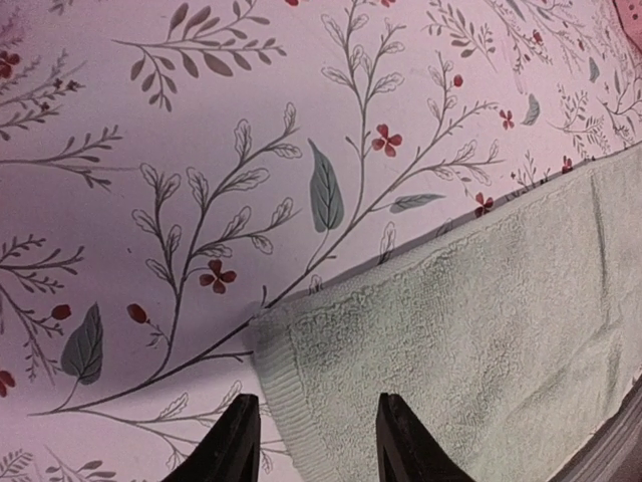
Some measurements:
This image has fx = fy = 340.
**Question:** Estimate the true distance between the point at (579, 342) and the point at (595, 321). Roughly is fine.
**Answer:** 3 cm

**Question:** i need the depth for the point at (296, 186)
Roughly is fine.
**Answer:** 13 cm

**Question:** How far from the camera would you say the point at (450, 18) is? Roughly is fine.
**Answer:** 15 cm

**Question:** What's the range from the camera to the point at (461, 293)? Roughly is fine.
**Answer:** 15 cm

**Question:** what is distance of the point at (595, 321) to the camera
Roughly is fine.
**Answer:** 21 cm

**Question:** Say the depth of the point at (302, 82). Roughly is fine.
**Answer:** 13 cm

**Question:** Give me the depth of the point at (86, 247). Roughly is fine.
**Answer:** 10 cm

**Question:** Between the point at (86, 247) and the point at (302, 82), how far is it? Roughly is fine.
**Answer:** 10 cm

